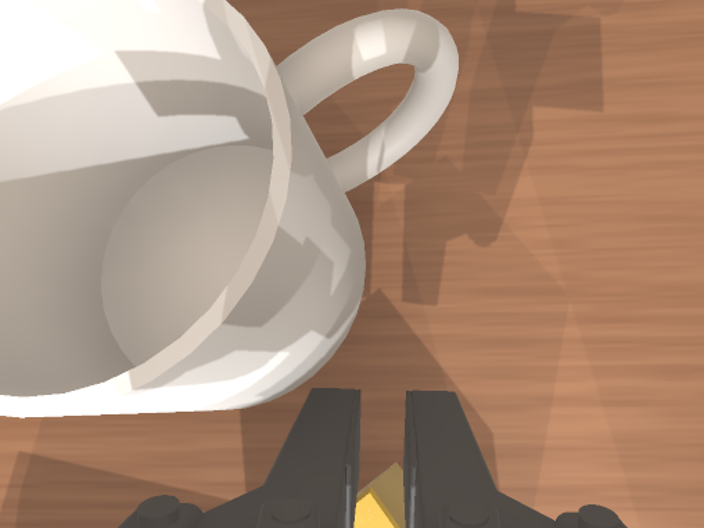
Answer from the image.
the mug gripper-relative location: Left by 0.077 meters, up by 0.042 meters, forward by 0.064 meters
the spot at (x=492, y=3) gripper-relative location: Right by 0.033 meters, up by 0.099 meters, forward by 0.087 meters
the spot at (x=567, y=394) lateral offset from jaws: Right by 0.048 meters
the spot at (x=567, y=394) forward separation from the gripper tips along the gripper's pointing direction: 0.040 meters
